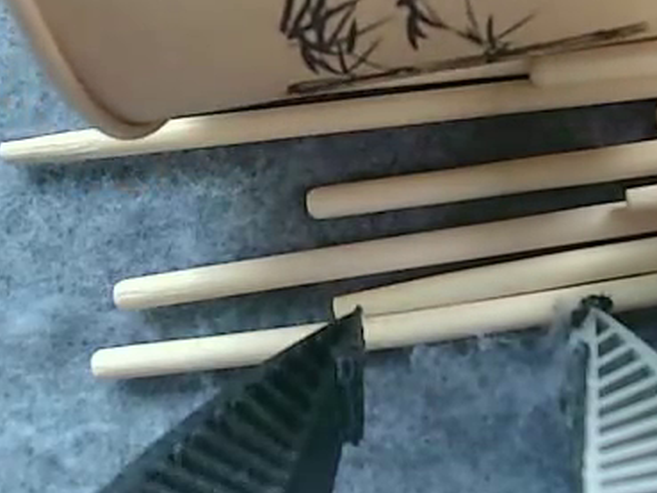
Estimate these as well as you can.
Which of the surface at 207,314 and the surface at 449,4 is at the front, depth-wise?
The surface at 449,4, by the look of it.

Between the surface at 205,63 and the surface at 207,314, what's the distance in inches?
Somewhere around 2.5 inches.

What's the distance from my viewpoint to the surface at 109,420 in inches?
Its depth is about 6.0 inches.

